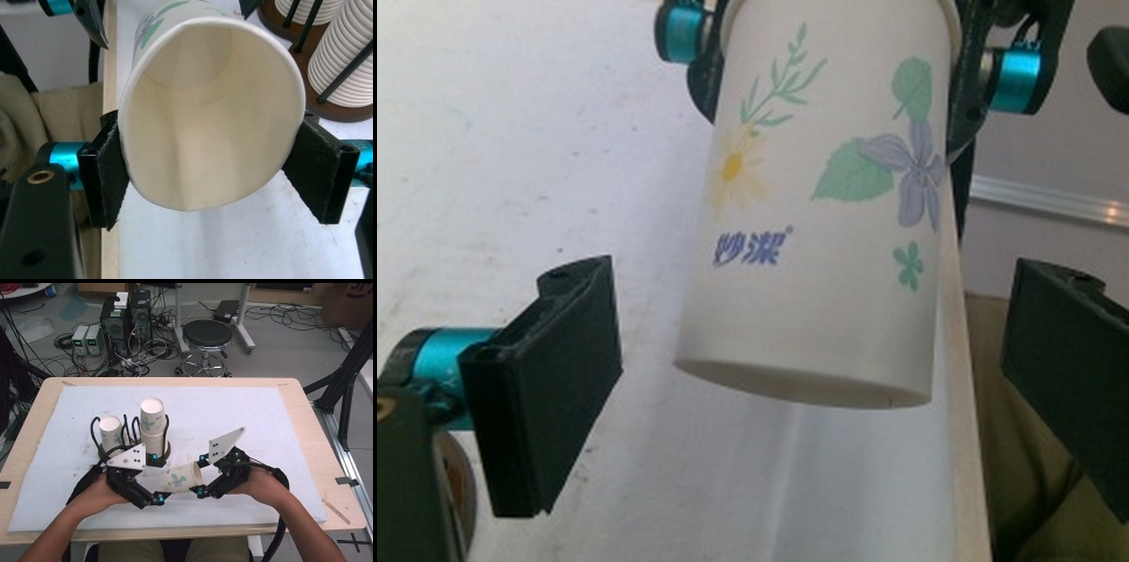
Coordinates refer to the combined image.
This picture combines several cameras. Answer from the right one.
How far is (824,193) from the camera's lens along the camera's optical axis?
0.297 ft

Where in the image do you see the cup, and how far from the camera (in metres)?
(831,211), 0.089 metres

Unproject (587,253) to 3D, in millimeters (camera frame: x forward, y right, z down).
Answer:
(272, -88, -14)

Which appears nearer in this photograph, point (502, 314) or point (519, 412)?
point (519, 412)

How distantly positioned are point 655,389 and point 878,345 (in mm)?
164

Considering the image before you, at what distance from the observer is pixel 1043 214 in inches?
43.78

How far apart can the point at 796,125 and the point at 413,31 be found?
47.5 centimetres

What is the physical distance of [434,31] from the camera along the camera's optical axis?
0.427 meters

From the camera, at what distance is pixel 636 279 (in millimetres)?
261

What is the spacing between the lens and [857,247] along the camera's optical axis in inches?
3.04

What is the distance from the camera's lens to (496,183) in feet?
1.005

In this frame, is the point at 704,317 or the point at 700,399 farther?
the point at 700,399

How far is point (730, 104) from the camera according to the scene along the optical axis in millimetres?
97

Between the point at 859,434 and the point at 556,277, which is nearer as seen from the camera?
the point at 556,277

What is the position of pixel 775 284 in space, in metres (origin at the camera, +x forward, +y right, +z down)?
(0.076, 0.003, 0.000)

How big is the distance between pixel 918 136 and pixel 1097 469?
2.57 inches

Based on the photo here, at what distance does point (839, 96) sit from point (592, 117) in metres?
0.292

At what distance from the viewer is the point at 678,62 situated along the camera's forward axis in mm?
149
